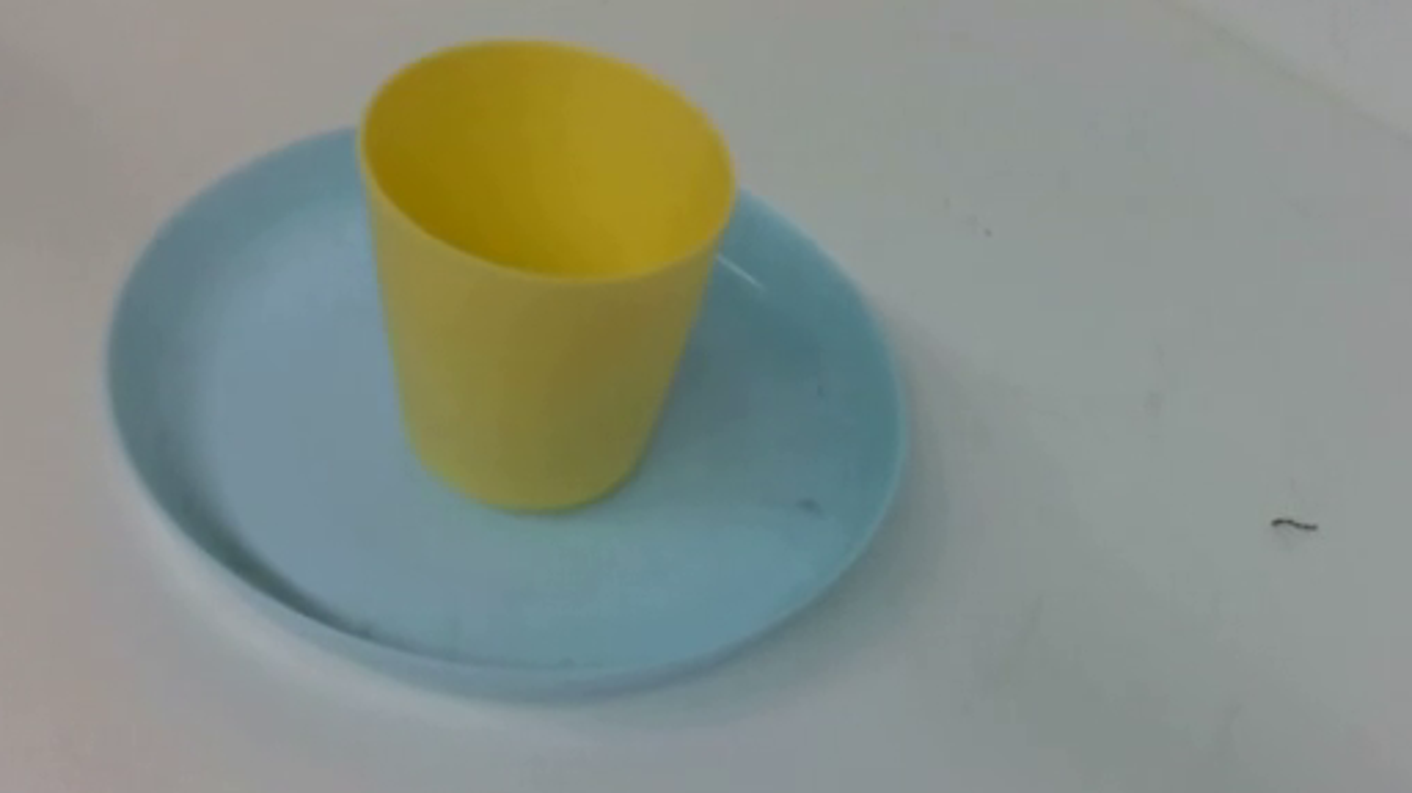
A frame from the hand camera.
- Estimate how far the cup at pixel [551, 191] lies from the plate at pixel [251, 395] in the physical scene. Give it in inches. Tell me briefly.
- About 3.5 in apart.
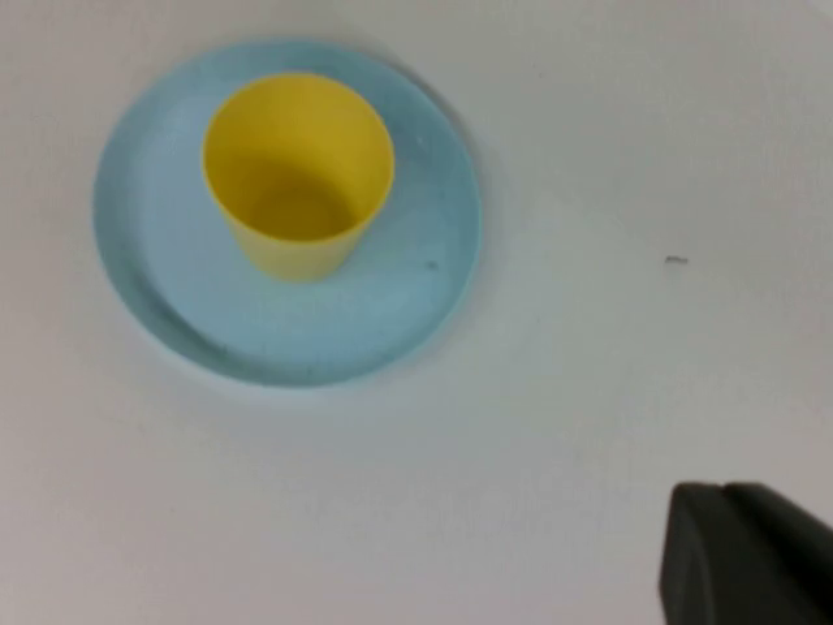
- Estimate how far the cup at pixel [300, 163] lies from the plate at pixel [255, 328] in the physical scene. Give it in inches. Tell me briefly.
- About 3.5 in apart.
